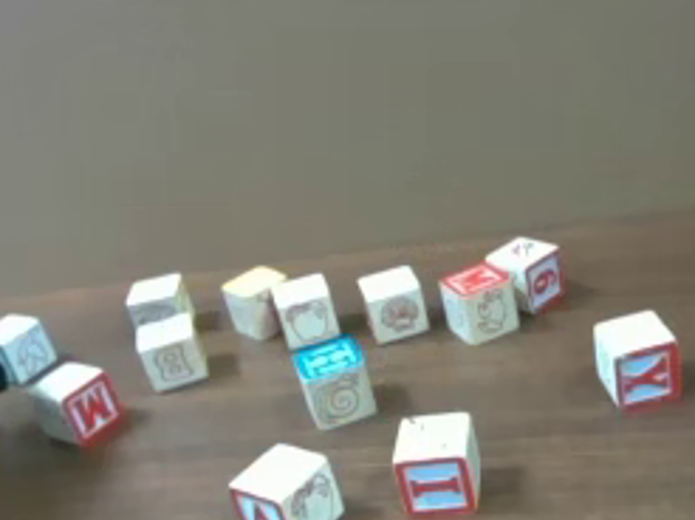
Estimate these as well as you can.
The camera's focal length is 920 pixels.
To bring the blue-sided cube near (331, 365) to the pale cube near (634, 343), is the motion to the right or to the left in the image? right
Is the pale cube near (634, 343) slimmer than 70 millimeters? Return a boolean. True
